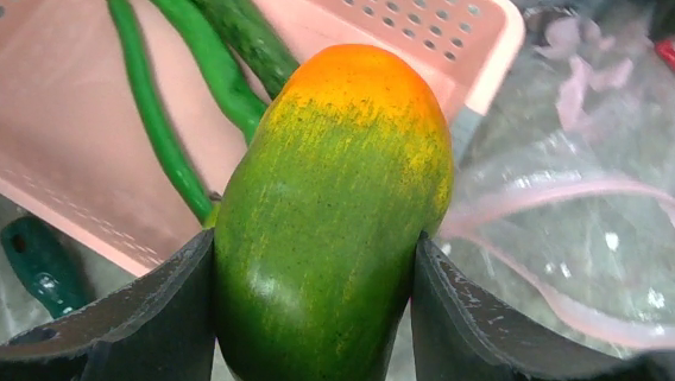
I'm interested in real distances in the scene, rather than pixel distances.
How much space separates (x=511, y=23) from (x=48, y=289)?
282mm

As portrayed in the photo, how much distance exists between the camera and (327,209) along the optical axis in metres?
0.120

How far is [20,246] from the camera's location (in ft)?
0.933

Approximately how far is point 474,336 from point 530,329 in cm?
1.1

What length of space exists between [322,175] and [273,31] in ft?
0.704

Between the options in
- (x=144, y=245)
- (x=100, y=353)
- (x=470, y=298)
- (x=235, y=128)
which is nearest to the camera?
(x=100, y=353)

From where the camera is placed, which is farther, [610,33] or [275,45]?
[610,33]

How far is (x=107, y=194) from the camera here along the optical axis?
0.312m

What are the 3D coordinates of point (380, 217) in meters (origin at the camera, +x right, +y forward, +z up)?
(0.010, 0.123, -0.007)

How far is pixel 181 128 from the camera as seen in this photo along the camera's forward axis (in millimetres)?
323

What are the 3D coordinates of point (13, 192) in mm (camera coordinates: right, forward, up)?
(-143, 227, -1)

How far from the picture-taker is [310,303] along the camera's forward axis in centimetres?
11.5

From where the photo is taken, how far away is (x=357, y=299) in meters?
0.118

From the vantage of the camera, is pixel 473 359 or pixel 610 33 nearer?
pixel 473 359

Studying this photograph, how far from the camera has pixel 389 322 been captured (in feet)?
0.413

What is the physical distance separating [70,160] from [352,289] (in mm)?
262

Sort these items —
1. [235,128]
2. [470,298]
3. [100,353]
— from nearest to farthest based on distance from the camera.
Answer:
[100,353] → [470,298] → [235,128]

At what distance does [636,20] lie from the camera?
0.336 metres

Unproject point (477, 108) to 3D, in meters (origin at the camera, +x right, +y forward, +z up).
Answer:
(0.068, 0.248, 0.040)

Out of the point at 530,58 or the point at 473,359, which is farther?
the point at 530,58

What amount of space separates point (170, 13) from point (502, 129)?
22.6cm

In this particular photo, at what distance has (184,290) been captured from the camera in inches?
4.00

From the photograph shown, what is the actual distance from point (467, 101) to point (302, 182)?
15.0 centimetres
